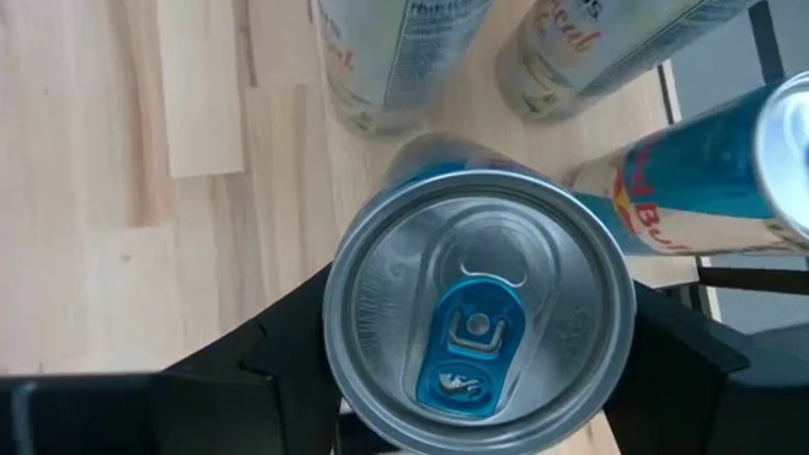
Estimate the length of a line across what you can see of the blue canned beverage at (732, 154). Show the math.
Actual span ≈ 4.7 cm
Opposite edges: (732, 102), (732, 252)
Apparent span = 252 − 102 = 150 px
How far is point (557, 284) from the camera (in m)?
0.077
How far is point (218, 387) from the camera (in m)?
0.048
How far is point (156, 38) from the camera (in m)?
0.279
